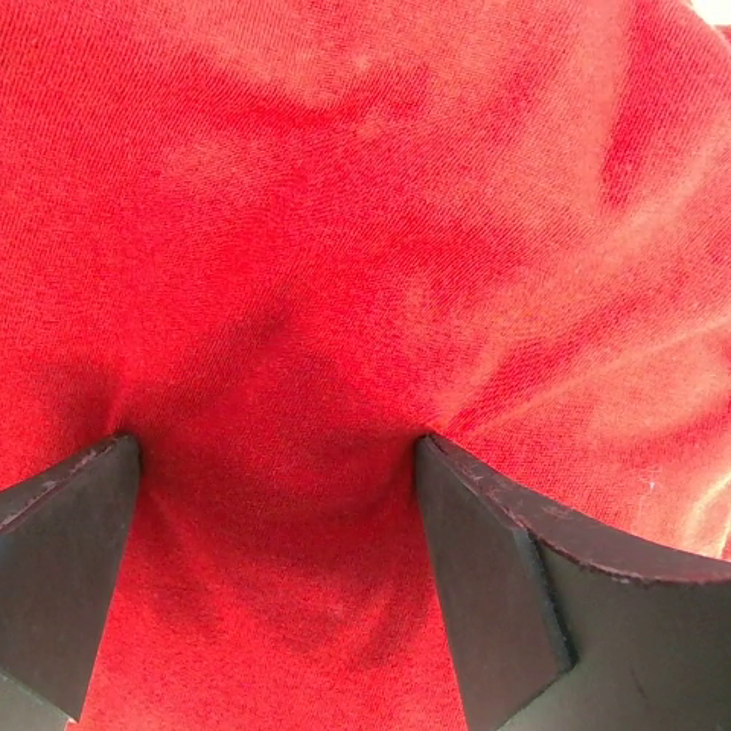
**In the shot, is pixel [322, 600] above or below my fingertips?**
below

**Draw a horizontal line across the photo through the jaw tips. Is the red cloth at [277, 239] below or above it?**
above

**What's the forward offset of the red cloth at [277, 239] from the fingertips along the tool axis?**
~21 millimeters

